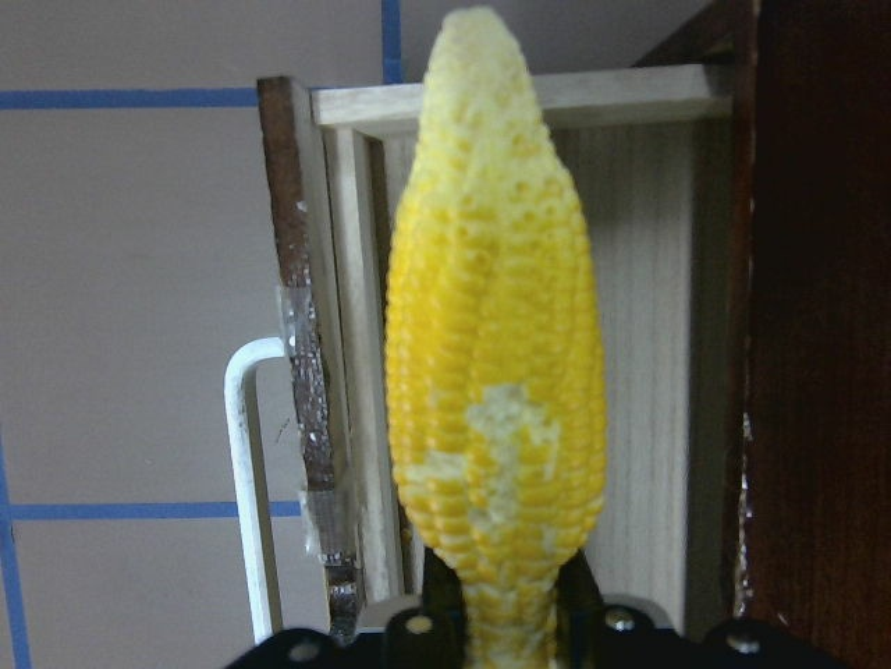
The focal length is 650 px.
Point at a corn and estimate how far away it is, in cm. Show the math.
Location: (496, 404)
Opposite edges: (386, 342), (599, 335)
Apparent size = √((599 - 386)² + (342 - 335)²) = 213 px
True size ≈ 4.1 cm
Depth = focal length × true size / apparent size = 650 × 4.1 / 213 = 12.5 cm
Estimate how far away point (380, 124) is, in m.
0.203
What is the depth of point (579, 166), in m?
0.238
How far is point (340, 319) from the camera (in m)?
0.212
